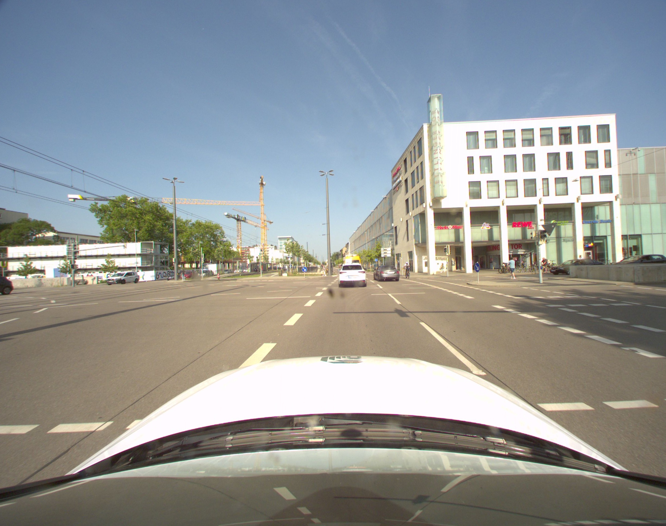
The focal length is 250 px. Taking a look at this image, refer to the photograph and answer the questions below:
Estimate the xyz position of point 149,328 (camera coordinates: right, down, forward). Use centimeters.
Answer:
(-454, 161, 602)

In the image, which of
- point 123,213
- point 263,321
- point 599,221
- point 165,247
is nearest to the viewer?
point 263,321

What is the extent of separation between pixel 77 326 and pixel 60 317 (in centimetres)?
236

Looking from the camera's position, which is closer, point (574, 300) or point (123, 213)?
point (574, 300)

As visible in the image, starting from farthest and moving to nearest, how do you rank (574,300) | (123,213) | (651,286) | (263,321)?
(123,213), (651,286), (574,300), (263,321)

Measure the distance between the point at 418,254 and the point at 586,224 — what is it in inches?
979

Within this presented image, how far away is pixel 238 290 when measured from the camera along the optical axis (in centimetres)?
1606

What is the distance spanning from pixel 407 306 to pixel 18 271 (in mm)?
86947

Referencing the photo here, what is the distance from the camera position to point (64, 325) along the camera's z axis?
21.7 ft

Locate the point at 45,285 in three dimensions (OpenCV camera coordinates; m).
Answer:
(-49.39, 4.01, 42.20)

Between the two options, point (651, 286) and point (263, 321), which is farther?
point (651, 286)

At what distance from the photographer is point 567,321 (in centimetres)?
620

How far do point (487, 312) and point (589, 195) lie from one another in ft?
138

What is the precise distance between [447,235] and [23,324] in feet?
133

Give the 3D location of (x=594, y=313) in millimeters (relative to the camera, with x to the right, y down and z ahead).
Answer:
(7302, 1455, 7080)

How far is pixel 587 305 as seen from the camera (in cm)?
820

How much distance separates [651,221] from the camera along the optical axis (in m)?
37.4

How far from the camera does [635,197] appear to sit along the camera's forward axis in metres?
37.5

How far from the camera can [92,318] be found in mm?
7395

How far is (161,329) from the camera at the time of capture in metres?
5.96

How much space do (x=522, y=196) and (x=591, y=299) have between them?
31817mm

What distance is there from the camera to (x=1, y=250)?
7246 centimetres

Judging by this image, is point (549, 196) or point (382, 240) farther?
point (382, 240)
